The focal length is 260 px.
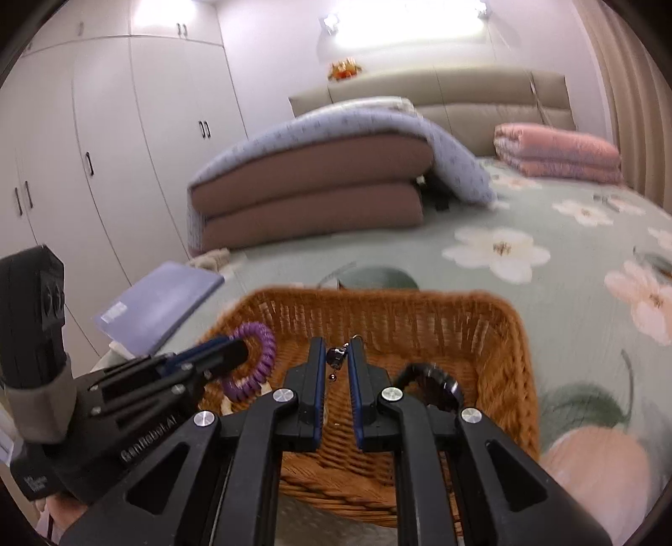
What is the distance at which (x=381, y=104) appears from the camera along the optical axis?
2.948ft

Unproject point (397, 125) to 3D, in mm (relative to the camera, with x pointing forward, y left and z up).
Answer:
(457, -131, 323)

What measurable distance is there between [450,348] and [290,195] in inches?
19.58

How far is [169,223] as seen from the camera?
47.05 inches

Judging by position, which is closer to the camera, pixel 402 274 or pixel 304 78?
pixel 402 274

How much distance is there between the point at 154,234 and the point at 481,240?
141.4 centimetres

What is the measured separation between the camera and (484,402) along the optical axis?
15.5cm

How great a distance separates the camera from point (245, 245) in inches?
26.11

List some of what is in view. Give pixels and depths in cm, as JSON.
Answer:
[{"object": "small dark charm", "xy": [335, 357], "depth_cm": 12.3}]

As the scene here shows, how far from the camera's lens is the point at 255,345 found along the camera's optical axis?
266 millimetres

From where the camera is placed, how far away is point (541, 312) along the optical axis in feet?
0.763

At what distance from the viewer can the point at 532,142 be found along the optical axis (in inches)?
27.12

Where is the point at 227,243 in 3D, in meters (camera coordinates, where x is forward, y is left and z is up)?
(0.663, 0.298, 0.100)

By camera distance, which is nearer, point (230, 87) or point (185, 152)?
point (185, 152)

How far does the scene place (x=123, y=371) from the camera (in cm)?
12.3

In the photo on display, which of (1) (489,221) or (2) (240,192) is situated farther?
(2) (240,192)

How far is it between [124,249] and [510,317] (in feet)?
4.591

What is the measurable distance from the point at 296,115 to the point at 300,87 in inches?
11.56
